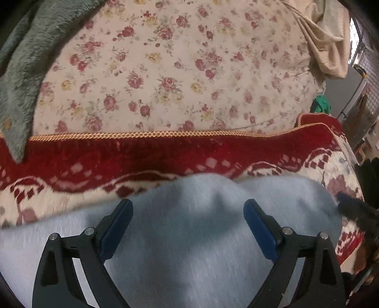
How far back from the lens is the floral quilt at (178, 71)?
0.243 m.
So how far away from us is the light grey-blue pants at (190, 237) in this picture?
0.146 m.
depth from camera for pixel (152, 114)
0.258 m.
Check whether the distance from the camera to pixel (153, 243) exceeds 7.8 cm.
Yes.
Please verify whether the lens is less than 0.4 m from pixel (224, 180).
Yes.
